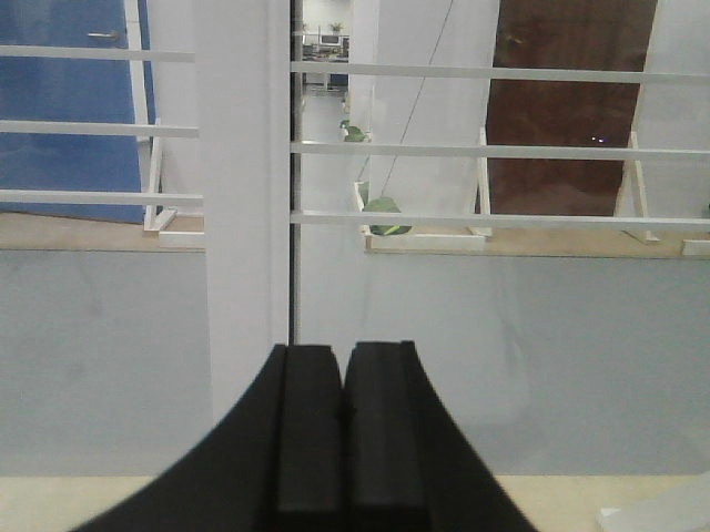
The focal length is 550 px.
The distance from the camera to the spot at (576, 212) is 513 millimeters.
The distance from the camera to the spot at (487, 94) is 479 millimeters.
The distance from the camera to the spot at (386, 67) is 487 millimeters.
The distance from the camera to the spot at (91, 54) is 479 millimeters.
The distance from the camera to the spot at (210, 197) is 496 millimeters.
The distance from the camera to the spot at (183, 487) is 70 millimeters.
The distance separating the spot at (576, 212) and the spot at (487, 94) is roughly 141 millimeters.
